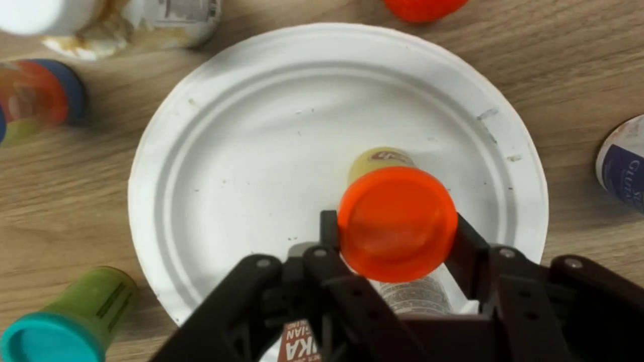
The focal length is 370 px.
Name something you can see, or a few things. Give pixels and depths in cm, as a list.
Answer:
- white plate [252,141]: 19.3 cm

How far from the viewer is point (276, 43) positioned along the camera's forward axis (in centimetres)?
15.8

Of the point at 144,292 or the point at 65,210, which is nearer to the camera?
the point at 65,210

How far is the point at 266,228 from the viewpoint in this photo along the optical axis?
216 mm

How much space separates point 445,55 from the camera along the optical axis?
0.16 meters

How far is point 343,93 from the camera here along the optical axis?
18.0 cm

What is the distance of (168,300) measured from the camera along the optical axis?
0.721 feet

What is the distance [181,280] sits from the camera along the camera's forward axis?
0.22 metres

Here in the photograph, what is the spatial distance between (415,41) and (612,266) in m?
0.18

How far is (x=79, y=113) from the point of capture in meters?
0.19

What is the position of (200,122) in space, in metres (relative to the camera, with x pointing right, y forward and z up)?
(-0.058, 0.176, 0.029)

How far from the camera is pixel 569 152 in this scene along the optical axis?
19.0 cm

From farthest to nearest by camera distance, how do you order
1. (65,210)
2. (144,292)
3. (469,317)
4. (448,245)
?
(144,292)
(65,210)
(448,245)
(469,317)

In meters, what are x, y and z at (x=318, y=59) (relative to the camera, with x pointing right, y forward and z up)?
(-0.002, 0.160, 0.054)

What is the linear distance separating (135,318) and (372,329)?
0.739ft

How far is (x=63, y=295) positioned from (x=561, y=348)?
234mm

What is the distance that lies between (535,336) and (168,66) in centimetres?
18.6

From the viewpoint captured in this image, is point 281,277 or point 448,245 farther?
point 448,245
